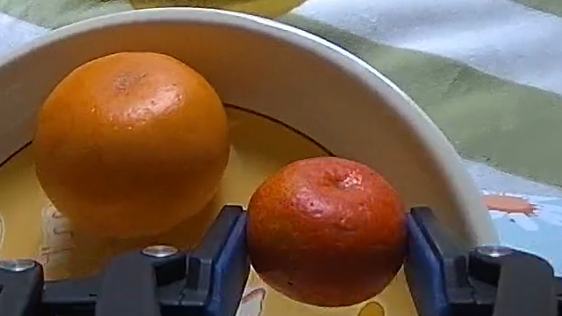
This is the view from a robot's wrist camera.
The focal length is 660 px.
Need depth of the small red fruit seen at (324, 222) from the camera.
The depth is 12.9 centimeters.
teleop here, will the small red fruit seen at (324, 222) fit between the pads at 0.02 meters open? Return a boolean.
False
